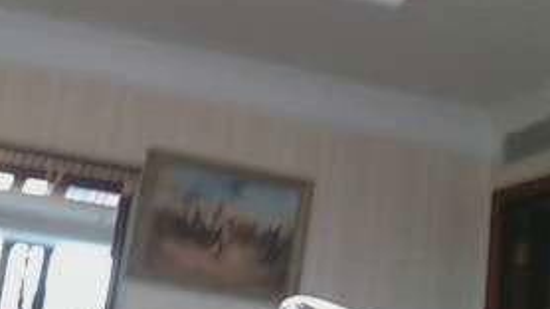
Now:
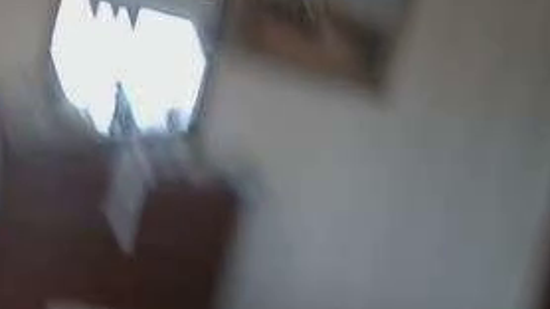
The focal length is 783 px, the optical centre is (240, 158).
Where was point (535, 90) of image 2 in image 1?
[437, 278]
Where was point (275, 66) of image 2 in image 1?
[182, 282]
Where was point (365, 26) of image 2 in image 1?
[265, 234]
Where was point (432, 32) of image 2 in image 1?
[331, 233]
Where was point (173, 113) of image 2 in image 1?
out of view
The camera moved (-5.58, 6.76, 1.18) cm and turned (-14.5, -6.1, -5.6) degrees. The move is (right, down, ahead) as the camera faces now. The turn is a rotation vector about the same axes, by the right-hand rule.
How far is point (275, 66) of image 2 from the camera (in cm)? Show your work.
Match in image 1: (182, 282)
Lens distortion: small
Corrected for the turn = (182, 282) rotated by (14.5, 6.1, 5.6) degrees = (264, 81)
Parallax in y = 81 - 66 = 15 px
Pixels from centre = 81 - 158 = -77 px
Depth = (focal length * move down - pixels from centre * move ahead) / parallax = (783 * 6.76 - (-77) * 1.18) / 15 = (5293.08 - (-90.86)) / 15 = 5383.94 / 15 = 358.9 cm
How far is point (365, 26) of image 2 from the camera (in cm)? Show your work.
Match in image 1: (265, 234)
Lens distortion: small
Corrected for the turn = (265, 234) rotated by (14.5, 6.1, 5.6) degrees = (352, 41)
Parallax in y = 41 - 26 = 15 px
Pixels from centre = 41 - 158 = -117 px
Depth = (focal length * move down - pixels from centre * move ahead) / parallax = (783 * 6.76 - (-117) * 1.18) / 15 = (5293.08 - (-138.06)) / 15 = 5431.14 / 15 = 362.1 cm
